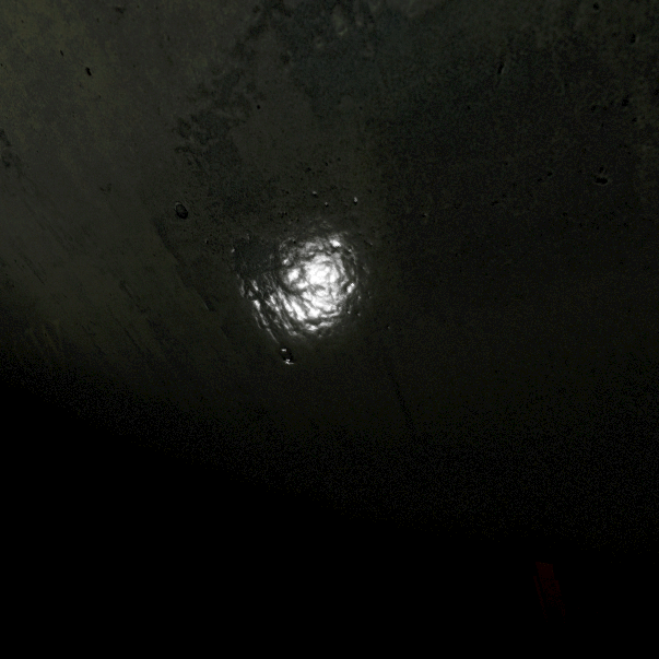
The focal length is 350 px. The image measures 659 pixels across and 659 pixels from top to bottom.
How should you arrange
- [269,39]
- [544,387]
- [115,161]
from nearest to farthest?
1. [269,39]
2. [544,387]
3. [115,161]

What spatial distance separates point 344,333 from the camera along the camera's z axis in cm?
94

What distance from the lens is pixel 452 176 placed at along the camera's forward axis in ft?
2.11

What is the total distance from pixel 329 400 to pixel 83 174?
3.18ft

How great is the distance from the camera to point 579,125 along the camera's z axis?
0.54m

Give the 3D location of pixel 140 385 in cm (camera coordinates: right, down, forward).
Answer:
(-83, 25, 152)

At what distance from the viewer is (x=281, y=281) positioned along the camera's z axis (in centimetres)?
92

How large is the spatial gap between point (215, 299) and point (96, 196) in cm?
45

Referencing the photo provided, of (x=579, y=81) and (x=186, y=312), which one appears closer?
(x=579, y=81)

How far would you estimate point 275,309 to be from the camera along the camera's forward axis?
3.22ft

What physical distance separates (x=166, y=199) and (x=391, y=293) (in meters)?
0.63

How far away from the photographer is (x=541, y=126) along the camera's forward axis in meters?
0.56

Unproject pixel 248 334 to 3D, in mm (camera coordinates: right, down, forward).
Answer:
(-253, 17, 1081)

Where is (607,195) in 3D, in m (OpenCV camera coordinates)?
(0.45, -0.22, 0.58)

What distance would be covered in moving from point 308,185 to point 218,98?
253 mm

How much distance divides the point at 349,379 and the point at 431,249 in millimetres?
459

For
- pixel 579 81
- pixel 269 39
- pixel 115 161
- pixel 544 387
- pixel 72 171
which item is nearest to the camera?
pixel 579 81

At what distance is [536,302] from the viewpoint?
713 mm

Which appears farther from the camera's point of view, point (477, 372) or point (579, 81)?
point (477, 372)

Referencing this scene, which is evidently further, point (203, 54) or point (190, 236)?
point (190, 236)

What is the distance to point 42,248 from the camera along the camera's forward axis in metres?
1.23

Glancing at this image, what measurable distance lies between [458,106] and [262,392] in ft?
3.21

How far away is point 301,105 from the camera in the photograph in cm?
67
